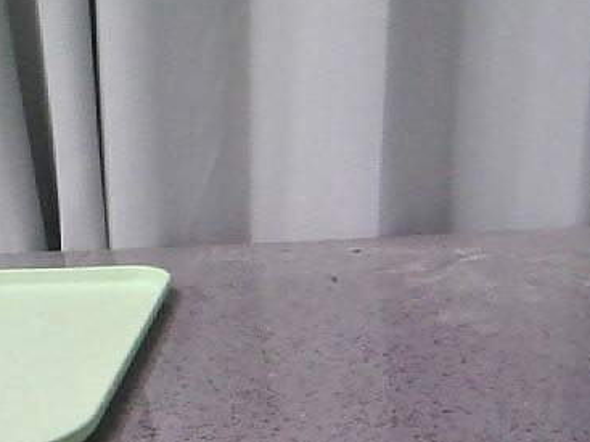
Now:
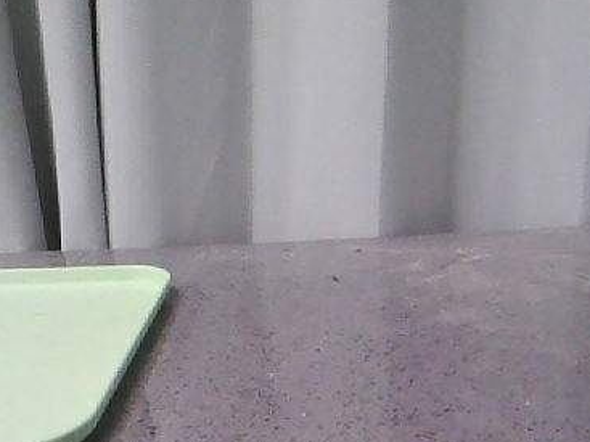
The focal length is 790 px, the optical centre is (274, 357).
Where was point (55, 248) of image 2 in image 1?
[55, 248]
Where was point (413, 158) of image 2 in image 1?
[412, 158]
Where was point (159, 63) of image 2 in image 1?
[159, 64]
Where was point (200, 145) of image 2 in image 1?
[199, 145]
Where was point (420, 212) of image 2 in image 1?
[419, 213]
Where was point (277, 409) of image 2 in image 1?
[276, 410]
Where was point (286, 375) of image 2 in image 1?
[286, 376]
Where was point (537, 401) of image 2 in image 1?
[535, 401]
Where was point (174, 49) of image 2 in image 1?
[173, 49]
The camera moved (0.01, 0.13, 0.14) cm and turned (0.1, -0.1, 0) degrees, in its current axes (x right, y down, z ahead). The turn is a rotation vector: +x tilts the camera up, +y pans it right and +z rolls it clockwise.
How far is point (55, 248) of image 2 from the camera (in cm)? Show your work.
Same point in image 1: (55, 248)
Lens distortion: small
With the camera's turn undone = (55, 248) rotated by (-0.1, 0.1, 0) degrees = (57, 249)
Disparity in x = 57 - 55 = 2 px, too small to triangulate
Estimated depth ≈ 70.1 cm
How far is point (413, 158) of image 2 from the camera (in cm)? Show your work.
Same point in image 1: (412, 158)
Lens distortion: small
With the camera's turn undone = (412, 158) rotated by (-0.1, 0.1, 0) degrees = (413, 159)
Disparity in y = 159 - 158 = 1 px, too small to triangulate
Estimated depth ≈ 65.0 cm
